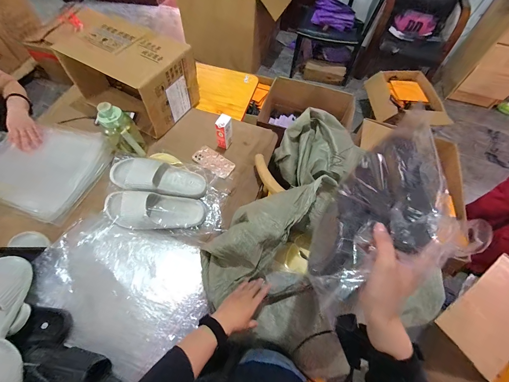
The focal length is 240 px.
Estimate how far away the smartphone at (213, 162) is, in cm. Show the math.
Edge pixels: (197, 151), (230, 173)
Actual span parallel to the image plane ~ 15.5 cm
Span in pixels = sqrt((230 - 197)**2 + (173 - 151)**2) = 40 px
Depth = focal length * actual span / span in pixels = 240 * 15.5 / 40 = 93.0 cm
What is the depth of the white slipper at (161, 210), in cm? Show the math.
Edge pixels: (103, 208), (205, 214)
Actual span parallel to the image plane ~ 31.5 cm
Span in pixels = sqrt((205 - 103)**2 + (214 - 208)**2) = 102 px
Depth = focal length * actual span / span in pixels = 240 * 31.5 / 102 = 74.1 cm
